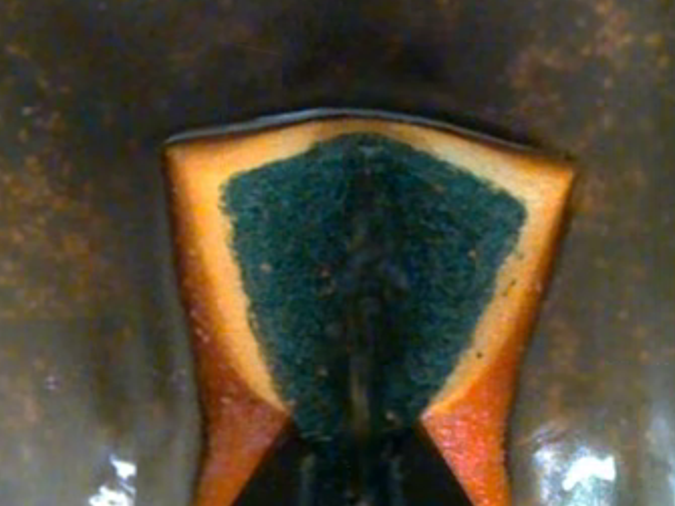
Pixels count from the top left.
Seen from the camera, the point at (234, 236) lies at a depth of eighty-two millimetres.
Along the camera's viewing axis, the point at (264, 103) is ninety-nine millimetres out.
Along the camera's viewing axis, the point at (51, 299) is one hundred five millimetres out.
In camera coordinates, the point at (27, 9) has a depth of ninety-six millimetres.
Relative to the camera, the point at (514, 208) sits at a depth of eighty-one millimetres.
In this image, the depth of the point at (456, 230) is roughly eighty millimetres.
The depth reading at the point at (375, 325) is eighty millimetres.
